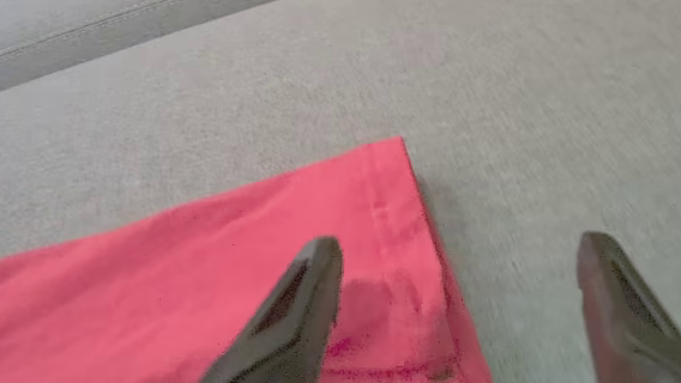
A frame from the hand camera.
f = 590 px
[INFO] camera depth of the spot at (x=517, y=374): 17.8 centimeters
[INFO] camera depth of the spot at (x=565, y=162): 22.3 centimeters
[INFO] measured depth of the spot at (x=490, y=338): 18.7 centimeters
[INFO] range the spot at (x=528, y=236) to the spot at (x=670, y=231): 4.9 centimeters
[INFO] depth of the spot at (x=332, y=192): 21.9 centimeters
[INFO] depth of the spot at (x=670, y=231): 19.0 centimeters
